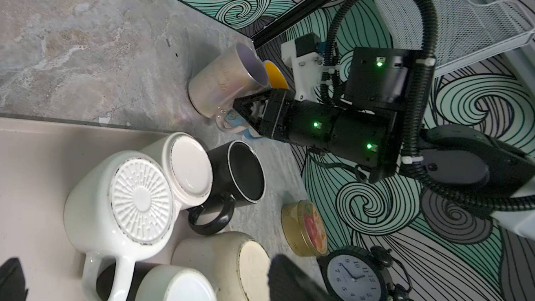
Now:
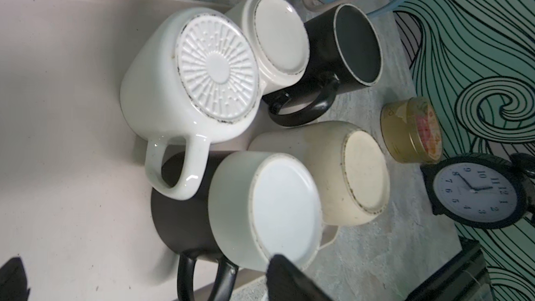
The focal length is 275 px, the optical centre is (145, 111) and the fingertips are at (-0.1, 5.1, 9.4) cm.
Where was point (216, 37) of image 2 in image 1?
[141, 175]
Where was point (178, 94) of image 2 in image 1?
[111, 224]
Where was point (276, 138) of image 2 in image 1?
[194, 245]
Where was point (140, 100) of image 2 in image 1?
[81, 224]
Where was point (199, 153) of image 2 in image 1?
[125, 272]
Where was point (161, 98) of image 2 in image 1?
[97, 225]
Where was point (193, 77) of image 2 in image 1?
[122, 209]
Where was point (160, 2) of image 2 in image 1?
[102, 132]
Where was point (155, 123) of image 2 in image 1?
[92, 243]
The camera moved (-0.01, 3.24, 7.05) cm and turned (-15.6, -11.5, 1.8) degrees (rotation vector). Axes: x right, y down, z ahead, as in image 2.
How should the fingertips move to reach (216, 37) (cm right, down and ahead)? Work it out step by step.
Match in image 1: (141, 175)
Lens distortion: small, but non-square pixels can throw off triangulation
Estimated depth ≈ 19.4 cm
Right of the camera ≈ 5.0 cm
Down from the camera ≈ -4.9 cm
Offset = (right, down, depth) - fingertips = (5.0, -4.9, 19.4) - (-0.1, 5.1, 9.4) = (5.1, -10.0, 10.0) cm
Between the fingers? no
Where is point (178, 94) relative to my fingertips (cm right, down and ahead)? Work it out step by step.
Match in image 1: (111, 224)
Lens distortion: small, but non-square pixels can throw off triangulation
Estimated depth ≈ 17.0 cm
Right of the camera = (x - centre x) × depth / focal length = (178 - 145) × 17.0 / 275 = 2.0 cm
Down from the camera = (y - centre y) × depth / focal length = (94 - 111) × 17.0 / 275 = -1.1 cm
Offset = (right, down, depth) - fingertips = (2.0, -1.1, 17.0) - (-0.1, 5.1, 9.4) = (2.1, -6.2, 7.6) cm
Between the fingers? no
